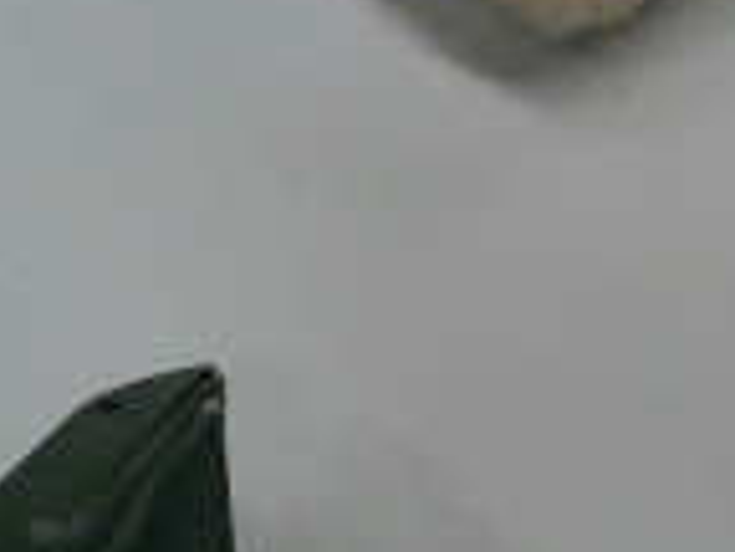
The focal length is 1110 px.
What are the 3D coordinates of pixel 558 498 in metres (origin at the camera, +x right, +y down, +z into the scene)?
(0.019, 0.022, 0.106)

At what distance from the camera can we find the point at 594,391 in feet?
0.37

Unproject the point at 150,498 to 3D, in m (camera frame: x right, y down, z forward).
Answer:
(-0.014, 0.015, 0.076)

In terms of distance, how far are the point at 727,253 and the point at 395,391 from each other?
0.04 m

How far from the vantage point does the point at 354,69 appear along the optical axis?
141 millimetres

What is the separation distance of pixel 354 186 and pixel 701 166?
4.0 centimetres

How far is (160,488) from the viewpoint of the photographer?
0.258ft

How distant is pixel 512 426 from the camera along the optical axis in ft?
0.36

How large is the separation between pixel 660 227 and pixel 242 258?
0.153 feet

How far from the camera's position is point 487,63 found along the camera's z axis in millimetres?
139

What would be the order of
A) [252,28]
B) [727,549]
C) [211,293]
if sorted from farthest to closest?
[252,28] → [211,293] → [727,549]

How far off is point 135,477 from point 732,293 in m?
0.07

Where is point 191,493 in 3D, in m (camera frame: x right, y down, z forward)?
(-0.013, 0.016, 0.084)

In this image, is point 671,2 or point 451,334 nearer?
point 451,334

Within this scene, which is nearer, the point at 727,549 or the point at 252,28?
the point at 727,549

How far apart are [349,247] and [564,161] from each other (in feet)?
0.09

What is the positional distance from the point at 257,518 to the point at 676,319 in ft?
0.16

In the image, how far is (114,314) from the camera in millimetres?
125

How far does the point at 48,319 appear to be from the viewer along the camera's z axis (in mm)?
126

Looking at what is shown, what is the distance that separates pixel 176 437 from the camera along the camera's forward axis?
83 millimetres

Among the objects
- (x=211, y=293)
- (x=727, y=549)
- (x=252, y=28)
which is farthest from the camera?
(x=252, y=28)

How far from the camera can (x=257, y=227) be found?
12.9 centimetres
